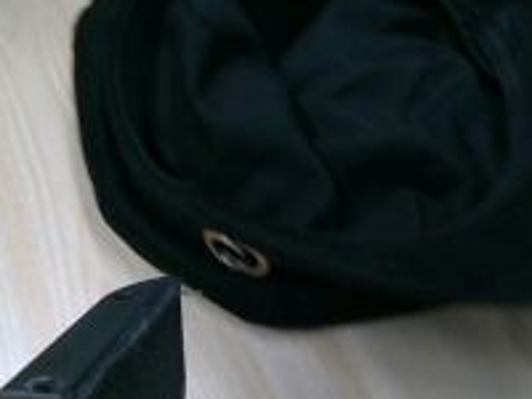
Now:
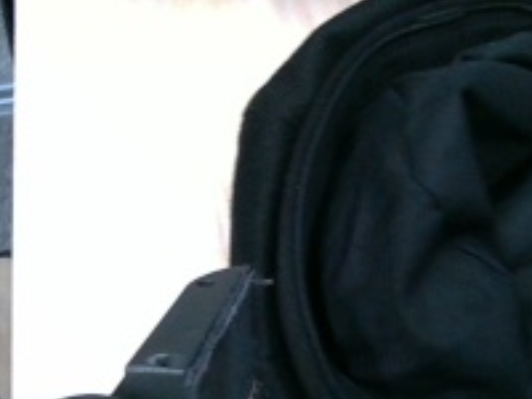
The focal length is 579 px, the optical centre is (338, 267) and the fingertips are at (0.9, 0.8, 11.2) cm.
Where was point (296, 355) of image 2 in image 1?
[134, 173]
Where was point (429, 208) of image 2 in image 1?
[201, 26]
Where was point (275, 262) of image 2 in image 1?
[108, 119]
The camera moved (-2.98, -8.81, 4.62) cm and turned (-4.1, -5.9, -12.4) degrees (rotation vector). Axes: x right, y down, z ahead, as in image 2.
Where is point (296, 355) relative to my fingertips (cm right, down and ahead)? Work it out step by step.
Same point in image 1: (134, 173)
Lens distortion: small
With the camera's turn undone = (134, 173) rotated by (4.1, 5.9, 12.4) degrees = (224, 98)
Disparity in y = 98 − 355 = -257 px
Pixels from centre = 98 − 267 = -169 px
Depth = (focal length × move down − pixels from centre × move ahead) / disparity = (579 × (-8.81) − (-169) × 4.62) / (-257) = (-5100.99 − (-780.78)) / (-257) = -4320.21 / (-257) = 16.8 cm
Right of the camera = (x − centre x) × depth / focal length = (296 − 338) × 16.8 / 579 = -1.2 cm
Down from the camera = (y − centre y) × depth / focal length = (355 − 267) × 16.8 / 579 = 2.6 cm
From the fingertips = (right, down, depth) − fingertips = (-1.2, 2.6, 16.8) − (0.9, 0.8, 11.2) = (-2.1, 1.8, 5.6) cm
Would closing now pinch that exact spot? no
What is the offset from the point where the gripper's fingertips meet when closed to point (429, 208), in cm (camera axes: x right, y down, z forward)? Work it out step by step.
Same point in image 1: (201, 26)
Lens distortion: small
With the camera's turn undone = (201, 26) rotated by (4.1, 5.9, 12.4) degrees = (319, -38)
Disparity in y = -38 − 208 = -246 px
Pixels from centre = -38 − 267 = -305 px
Depth = (focal length × move down − pixels from centre × move ahead) / disparity = (579 × (-8.81) − (-305) × 4.62) / (-246) = (-5100.99 − (-1409.1)) / (-246) = -3691.89 / (-246) = 15.0 cm
Right of the camera = (x − centre x) × depth / focal length = (429 − 338) × 15.0 / 579 = 2.4 cm
Down from the camera = (y − centre y) × depth / focal length = (208 − 267) × 15.0 / 579 = -1.5 cm
From the fingertips = (right, down, depth) − fingertips = (2.4, -1.5, 15.0) − (0.9, 0.8, 11.2) = (1.5, -2.3, 3.8) cm
Would closing now pinch that exact spot? no
